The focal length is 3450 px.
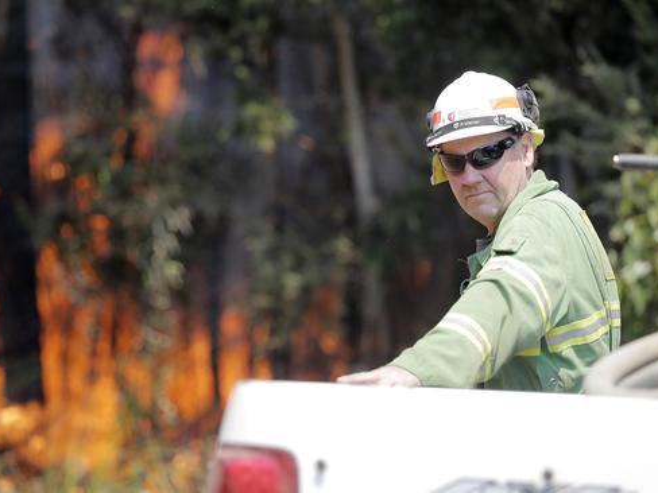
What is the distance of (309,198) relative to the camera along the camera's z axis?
81.1ft

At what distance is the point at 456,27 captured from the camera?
1962 centimetres

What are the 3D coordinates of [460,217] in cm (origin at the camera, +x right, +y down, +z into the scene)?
(87, -19, 2287)

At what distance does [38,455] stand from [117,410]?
1.35 metres

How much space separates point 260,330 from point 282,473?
1787 centimetres

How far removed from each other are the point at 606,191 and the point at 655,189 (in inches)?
27.4

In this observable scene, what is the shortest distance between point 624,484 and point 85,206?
18011 millimetres

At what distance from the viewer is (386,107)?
2358cm

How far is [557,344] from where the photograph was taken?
791cm

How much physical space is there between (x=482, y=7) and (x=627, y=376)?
1258 cm

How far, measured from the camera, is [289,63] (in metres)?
24.3

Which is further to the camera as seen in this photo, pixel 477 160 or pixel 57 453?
pixel 57 453

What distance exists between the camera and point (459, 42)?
64.5 feet

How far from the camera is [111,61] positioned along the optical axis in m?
24.9

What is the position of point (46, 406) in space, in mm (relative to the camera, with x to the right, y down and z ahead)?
(-2090, 1182, 25552)

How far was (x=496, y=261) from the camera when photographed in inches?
295

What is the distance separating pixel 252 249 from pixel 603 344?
14862 mm

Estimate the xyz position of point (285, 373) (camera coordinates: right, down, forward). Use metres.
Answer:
(-0.31, 0.90, 24.47)

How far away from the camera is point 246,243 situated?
23.3m

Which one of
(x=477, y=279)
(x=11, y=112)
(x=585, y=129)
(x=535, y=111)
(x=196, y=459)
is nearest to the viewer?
(x=477, y=279)

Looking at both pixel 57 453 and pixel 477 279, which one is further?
pixel 57 453

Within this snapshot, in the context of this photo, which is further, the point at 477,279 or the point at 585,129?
the point at 585,129

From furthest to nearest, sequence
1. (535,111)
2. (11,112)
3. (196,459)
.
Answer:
(11,112) → (196,459) → (535,111)
